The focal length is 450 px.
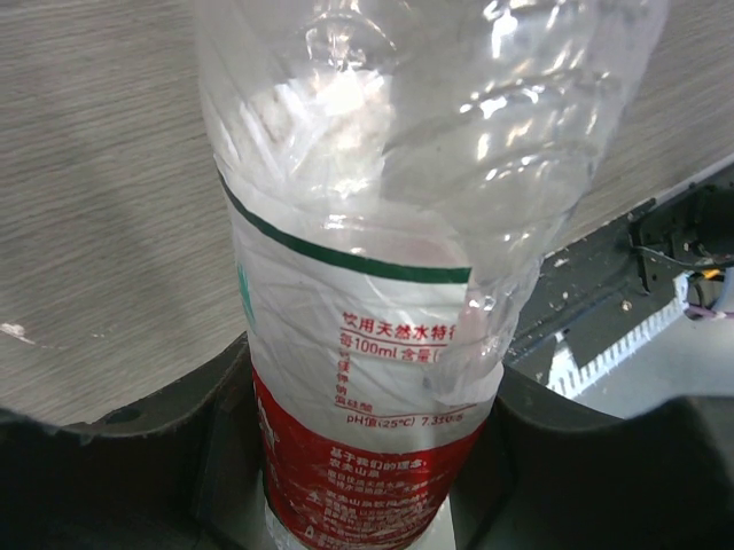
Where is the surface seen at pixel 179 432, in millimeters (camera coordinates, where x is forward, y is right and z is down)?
(65, -27, 22)

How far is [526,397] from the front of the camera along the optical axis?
0.084 metres

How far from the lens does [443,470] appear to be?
3.35 inches

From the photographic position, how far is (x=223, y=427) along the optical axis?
3.21 inches

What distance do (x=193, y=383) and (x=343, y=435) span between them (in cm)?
3.4

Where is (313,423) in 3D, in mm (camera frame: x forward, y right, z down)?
(80, -10, 26)

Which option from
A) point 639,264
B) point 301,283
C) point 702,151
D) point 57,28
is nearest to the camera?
point 301,283

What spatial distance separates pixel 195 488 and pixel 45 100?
20.3 centimetres

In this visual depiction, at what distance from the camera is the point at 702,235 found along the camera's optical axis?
41.0cm

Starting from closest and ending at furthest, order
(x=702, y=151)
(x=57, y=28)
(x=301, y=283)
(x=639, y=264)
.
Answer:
(x=301, y=283)
(x=57, y=28)
(x=639, y=264)
(x=702, y=151)

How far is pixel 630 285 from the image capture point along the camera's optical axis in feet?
1.313

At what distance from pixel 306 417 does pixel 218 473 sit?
0.72 inches

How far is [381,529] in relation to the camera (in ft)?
0.298

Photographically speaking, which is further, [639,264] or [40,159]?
[639,264]

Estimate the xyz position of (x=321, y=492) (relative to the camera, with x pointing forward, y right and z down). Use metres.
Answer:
(0.088, -0.009, 0.042)

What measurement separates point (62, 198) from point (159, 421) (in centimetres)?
17.9

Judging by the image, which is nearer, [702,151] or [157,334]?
[157,334]

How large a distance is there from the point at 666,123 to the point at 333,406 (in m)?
0.455

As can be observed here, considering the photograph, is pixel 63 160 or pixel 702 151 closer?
pixel 63 160

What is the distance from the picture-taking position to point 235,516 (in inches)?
3.46

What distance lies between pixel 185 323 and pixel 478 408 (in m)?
0.193

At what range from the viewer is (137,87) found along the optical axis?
21.1 centimetres

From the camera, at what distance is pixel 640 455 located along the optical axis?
41 mm
